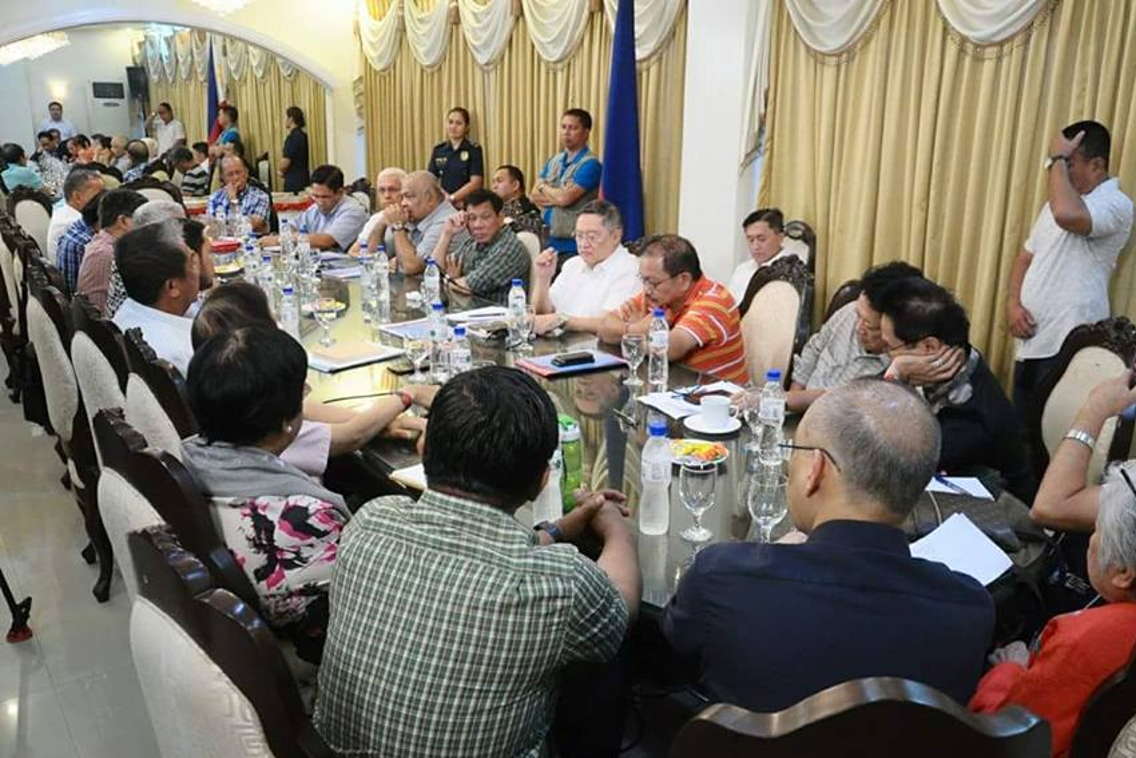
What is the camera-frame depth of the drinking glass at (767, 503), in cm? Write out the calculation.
Edges: (763, 474), (763, 542)
Real size across the view: about 13.5 cm
Apparent size = 542 - 474 = 68 px
Focal length: about 900 px
Depth = focal length * real size / apparent size = 900 * 13.5 / 68 = 178.7 cm
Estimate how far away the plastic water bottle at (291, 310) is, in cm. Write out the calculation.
Edges: (290, 285), (292, 337)
Real size across the view: about 19.7 cm
Apparent size = sqrt((292 - 290)^2 + (337 - 285)^2) = 52 px
Depth = focal length * real size / apparent size = 900 * 19.7 / 52 = 341.0 cm
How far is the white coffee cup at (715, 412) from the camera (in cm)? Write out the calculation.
Edges: (716, 394), (716, 426)
Real size across the view: about 8.6 cm
Apparent size = 426 - 394 = 32 px
Depth = focal length * real size / apparent size = 900 * 8.6 / 32 = 241.9 cm
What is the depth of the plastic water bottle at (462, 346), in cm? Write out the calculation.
Edges: (457, 324), (462, 372)
Real size across the view: about 15.1 cm
Apparent size = sqrt((462 - 457)^2 + (372 - 324)^2) = 48 px
Depth = focal length * real size / apparent size = 900 * 15.1 / 48 = 283.1 cm
